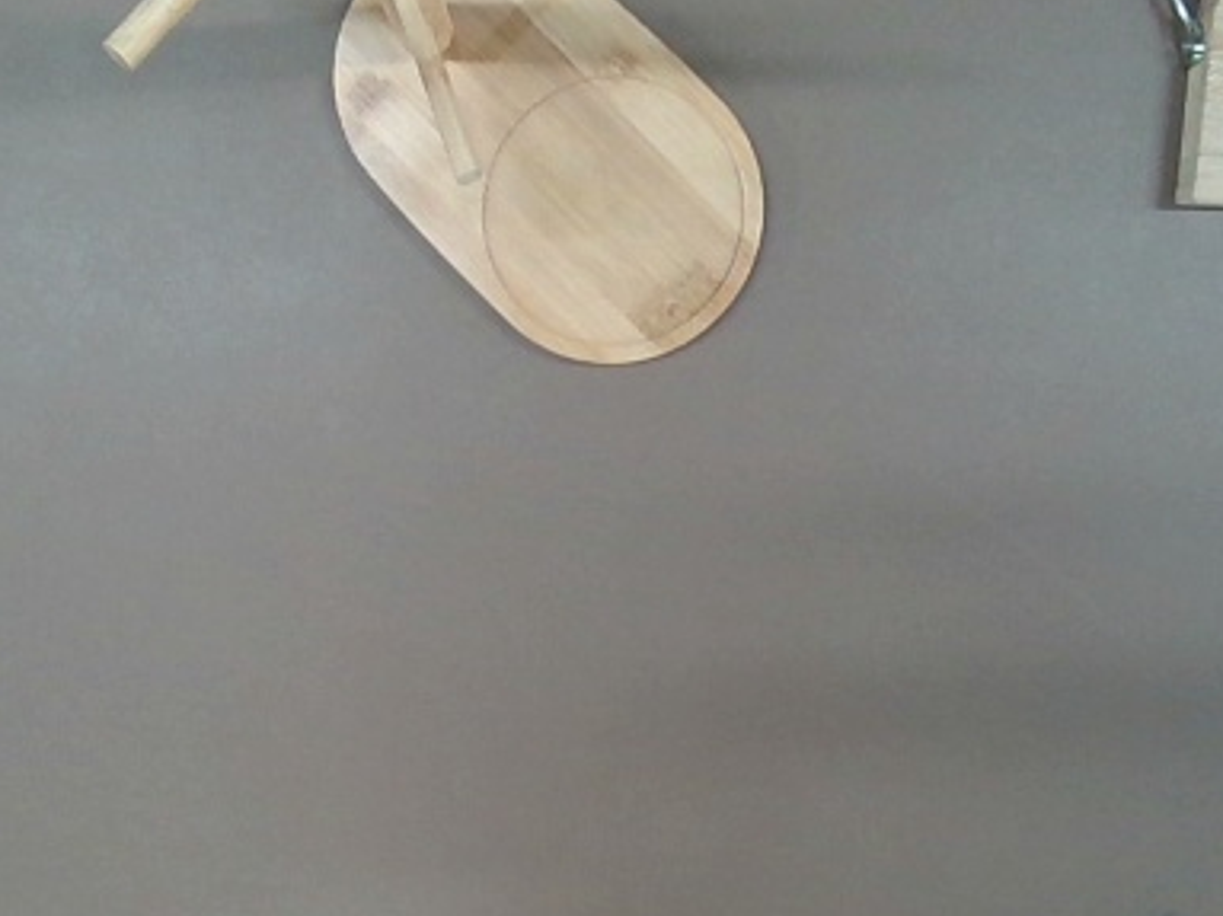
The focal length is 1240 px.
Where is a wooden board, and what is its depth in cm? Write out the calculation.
Location: (611, 218)
Edges: (441, 252), (655, 38)
Apparent span = √((655 − 441)² + (252 − 38)²) = 303 px
Physical span ≈ 13.5 cm
Depth = focal length × physical span / apparent span = 1240 × 13.5 / 303 = 55.2 cm
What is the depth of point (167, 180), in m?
0.582
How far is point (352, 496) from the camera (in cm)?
60.8
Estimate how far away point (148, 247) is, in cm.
58.8
